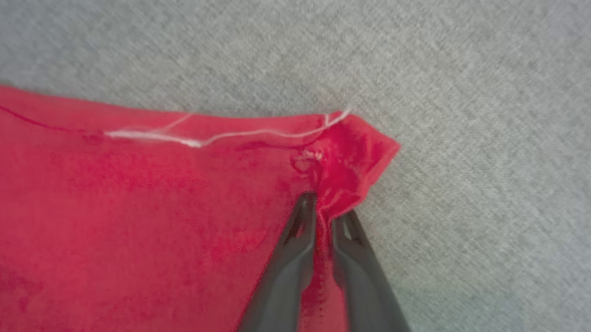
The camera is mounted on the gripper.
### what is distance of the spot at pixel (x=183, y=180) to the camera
I'd estimate 9.0 centimetres.

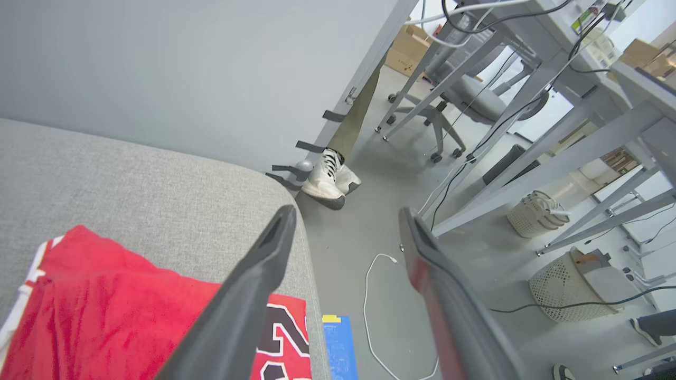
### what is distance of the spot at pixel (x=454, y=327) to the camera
I'd estimate 6.3 centimetres.

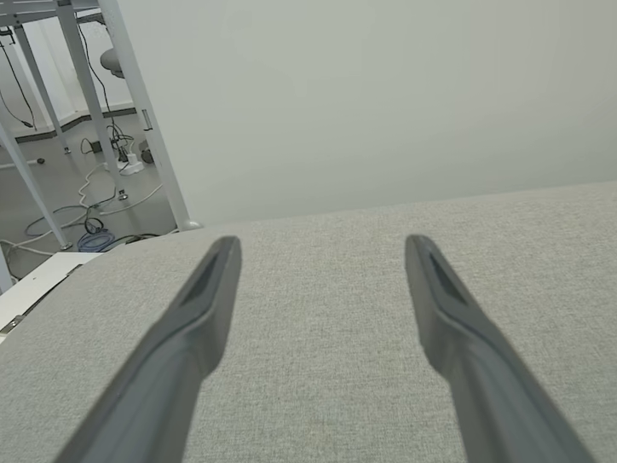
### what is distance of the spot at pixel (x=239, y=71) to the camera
I'd estimate 62.3 centimetres.

